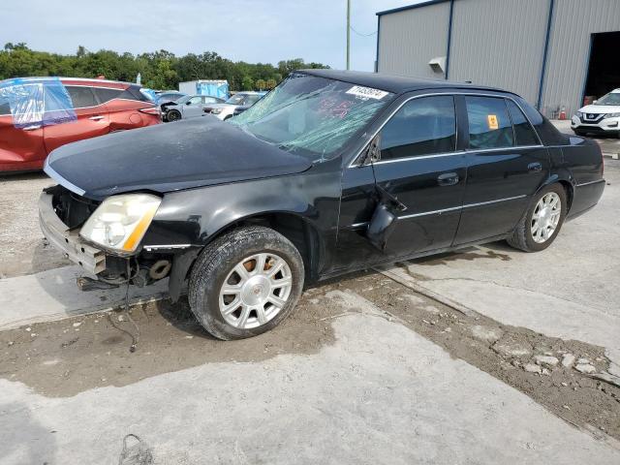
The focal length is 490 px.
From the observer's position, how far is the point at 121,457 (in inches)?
85.1

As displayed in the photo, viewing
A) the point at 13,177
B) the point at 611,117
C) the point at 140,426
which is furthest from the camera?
the point at 611,117

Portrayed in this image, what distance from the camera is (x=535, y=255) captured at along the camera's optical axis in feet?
16.4

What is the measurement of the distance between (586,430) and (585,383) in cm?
48

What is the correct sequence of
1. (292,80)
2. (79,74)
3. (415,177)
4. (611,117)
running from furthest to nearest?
(79,74)
(611,117)
(292,80)
(415,177)

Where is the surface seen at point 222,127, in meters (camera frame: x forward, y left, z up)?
(3.88, 0.69, 0.82)

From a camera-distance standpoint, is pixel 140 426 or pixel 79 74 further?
pixel 79 74

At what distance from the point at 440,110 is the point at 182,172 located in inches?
82.2

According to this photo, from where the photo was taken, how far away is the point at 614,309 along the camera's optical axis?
384cm

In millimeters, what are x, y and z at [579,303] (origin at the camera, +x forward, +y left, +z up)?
(3928, -2144, -566)

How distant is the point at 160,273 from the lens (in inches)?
116

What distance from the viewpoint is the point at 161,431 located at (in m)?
2.33

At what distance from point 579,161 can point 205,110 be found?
15041mm

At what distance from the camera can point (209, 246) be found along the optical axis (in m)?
2.93

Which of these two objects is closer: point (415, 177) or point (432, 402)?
point (432, 402)

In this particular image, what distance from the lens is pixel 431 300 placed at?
152 inches

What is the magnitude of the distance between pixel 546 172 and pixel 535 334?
187 centimetres

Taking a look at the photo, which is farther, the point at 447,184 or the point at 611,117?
the point at 611,117

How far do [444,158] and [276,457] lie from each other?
2523mm

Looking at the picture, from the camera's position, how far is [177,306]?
11.8 feet

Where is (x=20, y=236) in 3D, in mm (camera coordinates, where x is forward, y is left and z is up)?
(5082, 2973, -45)

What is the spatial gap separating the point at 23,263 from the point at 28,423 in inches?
95.7

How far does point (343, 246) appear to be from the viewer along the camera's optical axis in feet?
11.1
